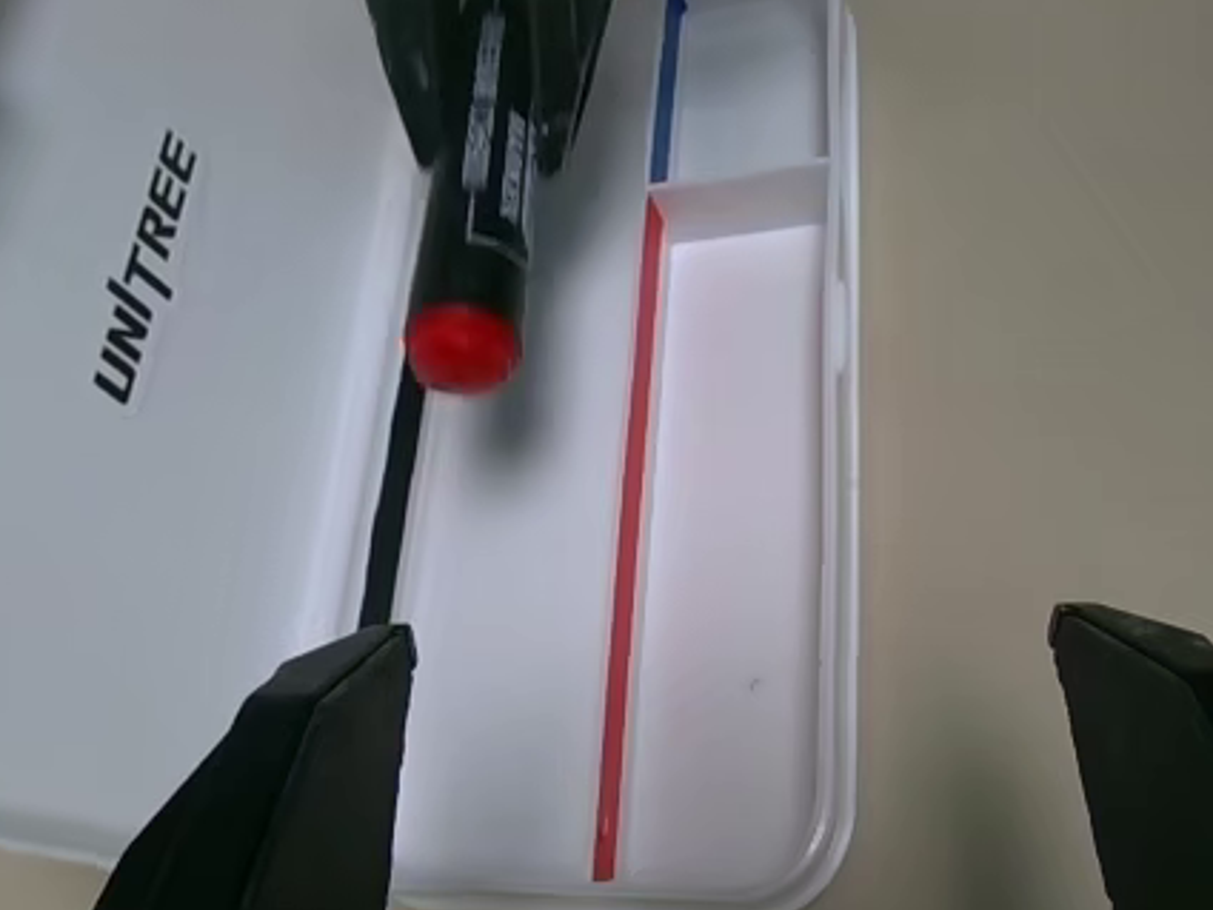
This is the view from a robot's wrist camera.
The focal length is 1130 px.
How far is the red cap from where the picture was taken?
About 18.0 centimetres.
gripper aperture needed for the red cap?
Looks like 1.8 centimetres.
